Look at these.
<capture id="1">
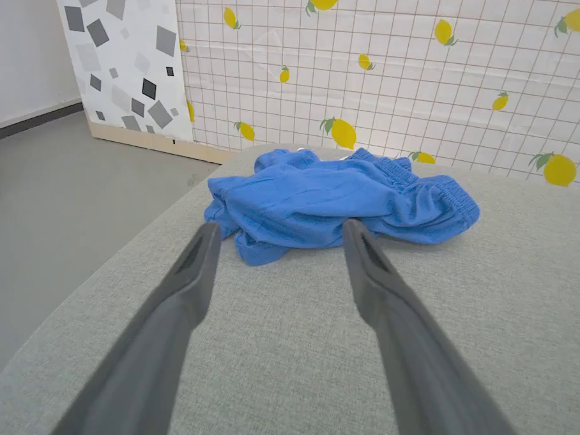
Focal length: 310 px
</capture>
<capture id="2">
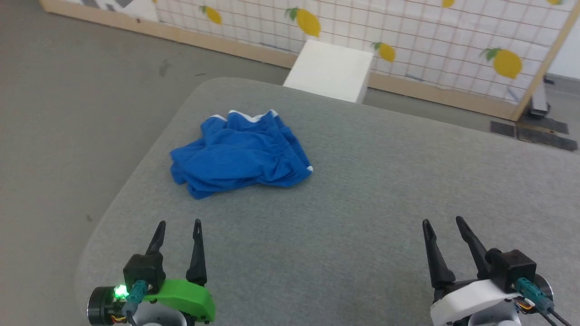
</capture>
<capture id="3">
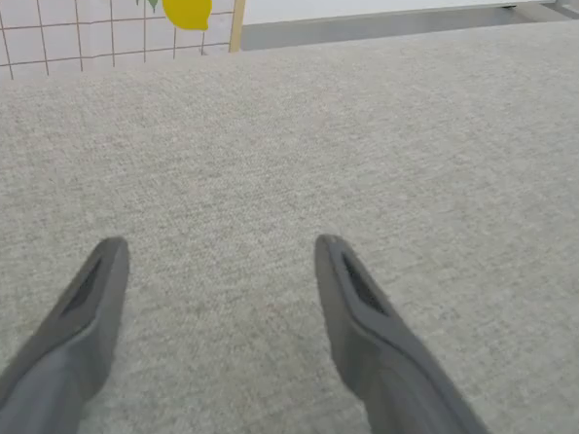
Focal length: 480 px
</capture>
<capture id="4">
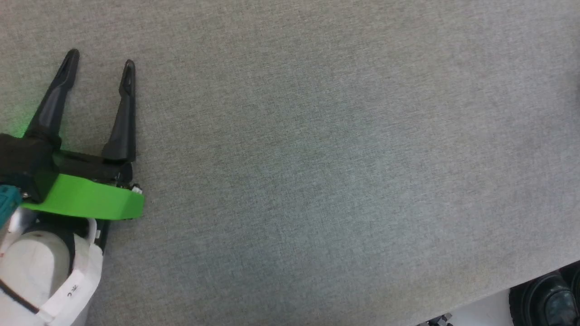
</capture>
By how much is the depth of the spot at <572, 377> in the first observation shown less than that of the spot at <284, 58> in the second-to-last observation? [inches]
5.8
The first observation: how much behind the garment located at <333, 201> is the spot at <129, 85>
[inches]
34.5
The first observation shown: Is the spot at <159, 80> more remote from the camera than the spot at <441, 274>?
Yep.
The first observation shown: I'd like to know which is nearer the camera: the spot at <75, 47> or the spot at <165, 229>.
spot at <165, 229>
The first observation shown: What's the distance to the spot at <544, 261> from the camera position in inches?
11.7
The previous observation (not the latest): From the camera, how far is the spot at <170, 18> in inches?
27.1
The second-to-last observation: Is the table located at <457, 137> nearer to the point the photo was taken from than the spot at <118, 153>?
Nope.
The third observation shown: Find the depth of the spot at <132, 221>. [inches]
7.4
